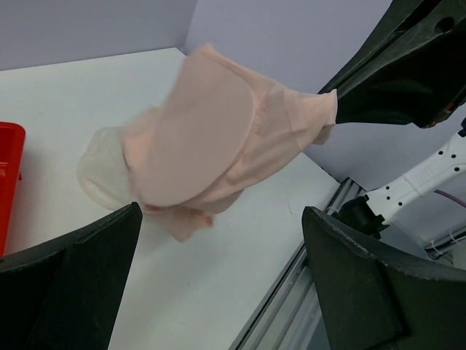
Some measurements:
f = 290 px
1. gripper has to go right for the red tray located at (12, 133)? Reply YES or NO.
NO
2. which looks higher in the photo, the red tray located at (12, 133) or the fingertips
the red tray located at (12, 133)
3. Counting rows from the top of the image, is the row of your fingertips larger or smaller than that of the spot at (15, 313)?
smaller
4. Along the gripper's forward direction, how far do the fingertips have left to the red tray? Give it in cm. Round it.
approx. 24 cm
